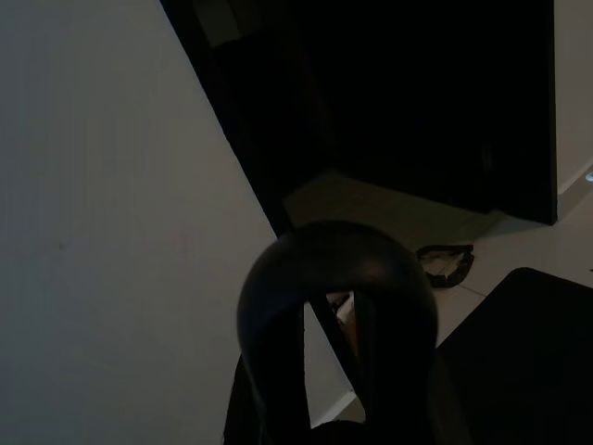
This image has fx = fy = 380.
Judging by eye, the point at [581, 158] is 107 centimetres from the camera.
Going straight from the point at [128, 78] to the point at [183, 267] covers 26 centimetres.
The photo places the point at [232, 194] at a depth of 55 centimetres.
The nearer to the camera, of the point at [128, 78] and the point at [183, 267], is the point at [128, 78].
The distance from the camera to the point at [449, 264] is 109 centimetres.
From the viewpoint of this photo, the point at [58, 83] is 40 centimetres away.
